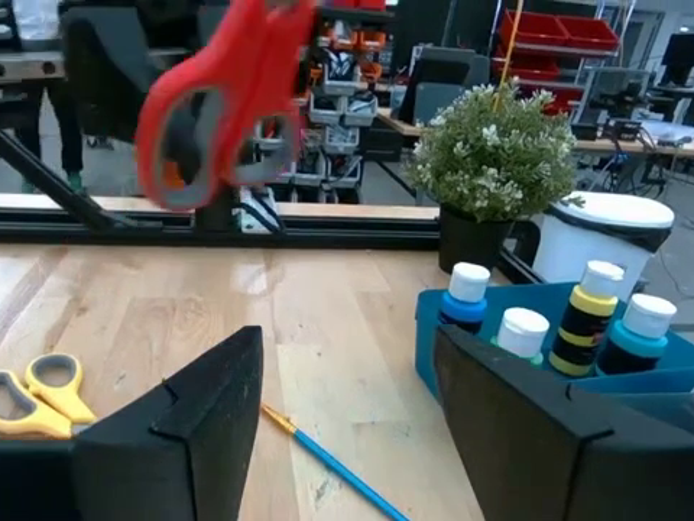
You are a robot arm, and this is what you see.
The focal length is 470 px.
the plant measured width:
15.1 cm.
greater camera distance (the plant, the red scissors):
The plant.
